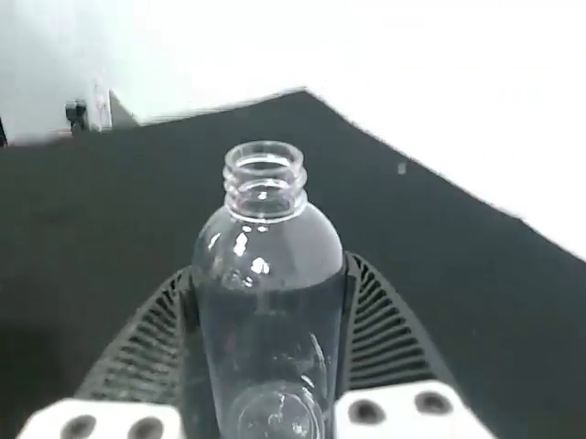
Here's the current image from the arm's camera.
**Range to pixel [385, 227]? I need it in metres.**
Roughly 0.339 m.

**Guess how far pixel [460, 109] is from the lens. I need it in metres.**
Its depth is about 0.404 m.

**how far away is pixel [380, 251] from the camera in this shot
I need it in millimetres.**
Somewhere near 314 mm.

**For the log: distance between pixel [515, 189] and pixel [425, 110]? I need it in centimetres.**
Around 11.9 cm, point to point.

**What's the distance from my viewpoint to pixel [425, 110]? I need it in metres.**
I'd say 0.432 m.

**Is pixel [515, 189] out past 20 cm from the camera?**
Yes.

